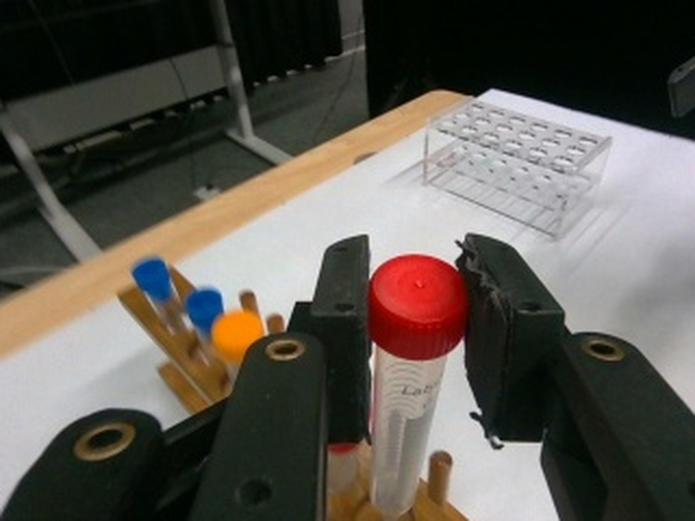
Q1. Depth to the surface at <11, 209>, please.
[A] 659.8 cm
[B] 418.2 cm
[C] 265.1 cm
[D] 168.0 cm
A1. D

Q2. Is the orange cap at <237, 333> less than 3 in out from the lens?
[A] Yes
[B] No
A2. B

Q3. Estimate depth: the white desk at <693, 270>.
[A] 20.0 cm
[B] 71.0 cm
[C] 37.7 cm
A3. C

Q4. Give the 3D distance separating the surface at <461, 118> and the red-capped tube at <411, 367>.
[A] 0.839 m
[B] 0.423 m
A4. B

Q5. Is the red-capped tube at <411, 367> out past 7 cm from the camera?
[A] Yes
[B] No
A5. A

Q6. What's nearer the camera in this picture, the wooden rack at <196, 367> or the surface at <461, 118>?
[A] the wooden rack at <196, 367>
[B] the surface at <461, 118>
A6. A

